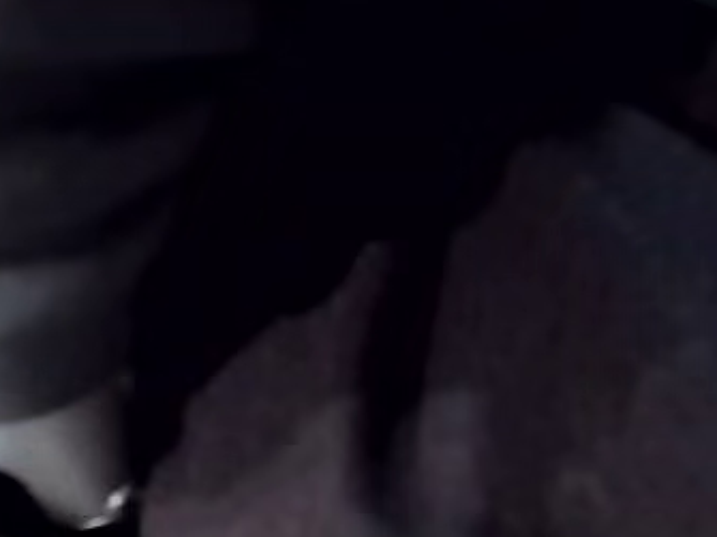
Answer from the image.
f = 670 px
does the surface at x=645, y=217 exceed 5 cm in distance from the camera
Format: JSON -> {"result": true}
The surface at x=93, y=204 — depth, in centimetres? Format: JSON -> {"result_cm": 7}
How far does the camera sit from the surface at x=634, y=433, in centimetres? Format: JSON -> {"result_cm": 8}
How far are the surface at x=634, y=433 and the surface at x=93, y=204 from each other, in centimetres? Format: JSON -> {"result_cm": 6}
the depth at the surface at x=127, y=204, in centimetres? Format: JSON -> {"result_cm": 7}
If you stretched a string from the surface at x=18, y=215 straight to the surface at x=645, y=217, how long would it be, in centimetres? Format: JSON -> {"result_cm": 7}
